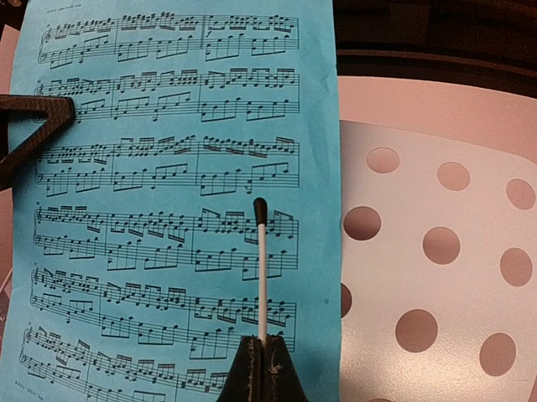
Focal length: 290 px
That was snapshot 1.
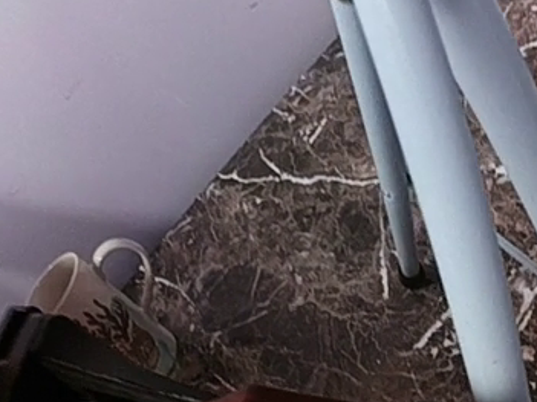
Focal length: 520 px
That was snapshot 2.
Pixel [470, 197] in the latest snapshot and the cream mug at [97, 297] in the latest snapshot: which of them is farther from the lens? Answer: The cream mug at [97, 297] in the latest snapshot.
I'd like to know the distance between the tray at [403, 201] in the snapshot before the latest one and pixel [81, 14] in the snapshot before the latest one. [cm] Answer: Approx. 22.0 centimeters.
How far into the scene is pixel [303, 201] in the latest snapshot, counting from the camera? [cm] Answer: Approx. 54.1 centimeters.
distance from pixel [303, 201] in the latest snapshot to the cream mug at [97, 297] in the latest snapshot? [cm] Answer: Approx. 22.8 centimeters.
